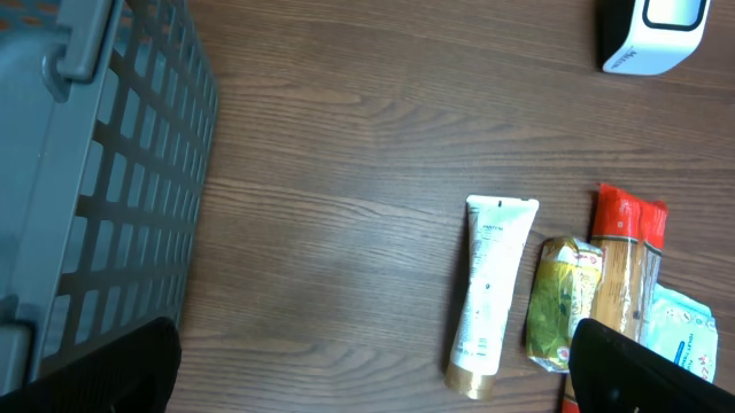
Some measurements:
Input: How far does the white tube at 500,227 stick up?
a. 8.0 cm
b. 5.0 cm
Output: b.
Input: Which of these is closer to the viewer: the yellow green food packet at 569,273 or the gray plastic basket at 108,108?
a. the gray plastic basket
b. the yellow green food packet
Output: a.
